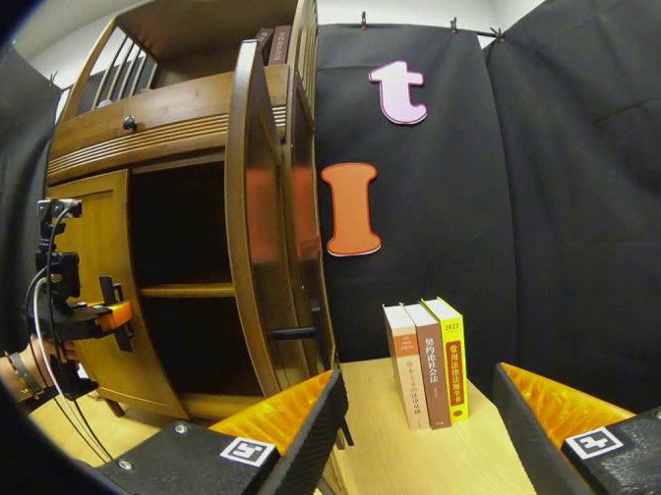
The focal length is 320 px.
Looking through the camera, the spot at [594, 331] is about 24 inches away.
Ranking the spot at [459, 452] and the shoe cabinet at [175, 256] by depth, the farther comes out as the shoe cabinet at [175, 256].
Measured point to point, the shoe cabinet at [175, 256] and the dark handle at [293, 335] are 31 inches apart.
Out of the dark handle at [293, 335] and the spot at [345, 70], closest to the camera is the dark handle at [293, 335].
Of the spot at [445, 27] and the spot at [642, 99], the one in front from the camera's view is the spot at [642, 99].
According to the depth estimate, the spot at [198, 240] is 34 inches from the camera.
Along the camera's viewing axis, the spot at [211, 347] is 35 inches out.
